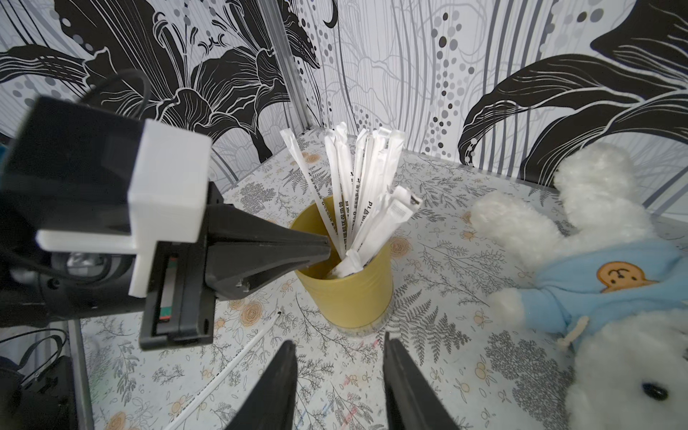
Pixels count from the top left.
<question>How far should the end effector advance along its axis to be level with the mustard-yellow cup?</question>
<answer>13 centimetres</answer>
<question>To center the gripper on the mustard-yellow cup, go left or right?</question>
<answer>Right</answer>
